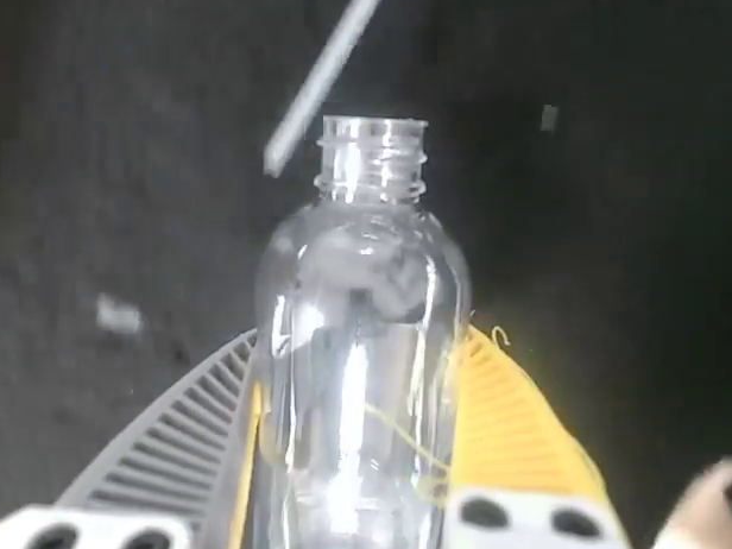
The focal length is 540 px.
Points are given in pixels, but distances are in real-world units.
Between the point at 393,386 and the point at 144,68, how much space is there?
11.0 centimetres

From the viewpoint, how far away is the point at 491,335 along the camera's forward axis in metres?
0.145

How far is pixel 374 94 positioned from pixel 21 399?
0.158 meters

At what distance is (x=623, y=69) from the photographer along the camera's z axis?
123 mm

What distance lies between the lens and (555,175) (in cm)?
13.2

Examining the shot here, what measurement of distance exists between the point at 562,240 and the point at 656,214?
0.83 inches

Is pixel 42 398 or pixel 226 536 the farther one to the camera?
pixel 42 398

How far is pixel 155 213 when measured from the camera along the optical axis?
6.19 inches

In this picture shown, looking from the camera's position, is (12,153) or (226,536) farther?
(12,153)

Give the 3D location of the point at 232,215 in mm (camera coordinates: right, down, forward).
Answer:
(-38, -17, 152)

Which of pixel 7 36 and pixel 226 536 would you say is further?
pixel 7 36

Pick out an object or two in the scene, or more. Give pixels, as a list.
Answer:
- uncapped clear bottle [367, 262]

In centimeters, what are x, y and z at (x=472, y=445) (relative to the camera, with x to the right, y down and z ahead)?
(1.9, 3.0, 9.6)

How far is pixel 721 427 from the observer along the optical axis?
13.9cm

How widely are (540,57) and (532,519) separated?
9.9cm

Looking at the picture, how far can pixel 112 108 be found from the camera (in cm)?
15.1

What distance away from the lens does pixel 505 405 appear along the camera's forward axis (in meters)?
0.104

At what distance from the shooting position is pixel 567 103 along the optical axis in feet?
0.418
